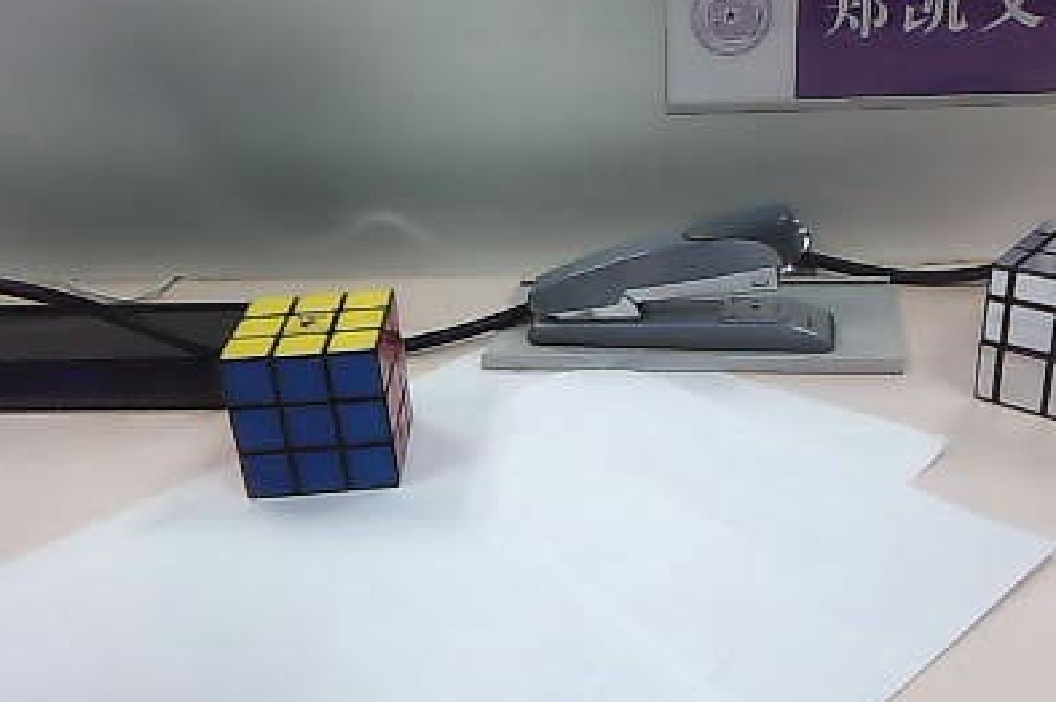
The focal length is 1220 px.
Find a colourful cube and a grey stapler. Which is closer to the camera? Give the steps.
Colourful cube: at (312, 365), depth ≈ 42.8 cm
Grey stapler: at (698, 285), depth ≈ 52.6 cm
Compare the depths: 42.8 < 52.6
Answer: colourful cube
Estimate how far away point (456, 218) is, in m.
0.631
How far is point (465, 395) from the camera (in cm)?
51.3
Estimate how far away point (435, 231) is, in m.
0.636
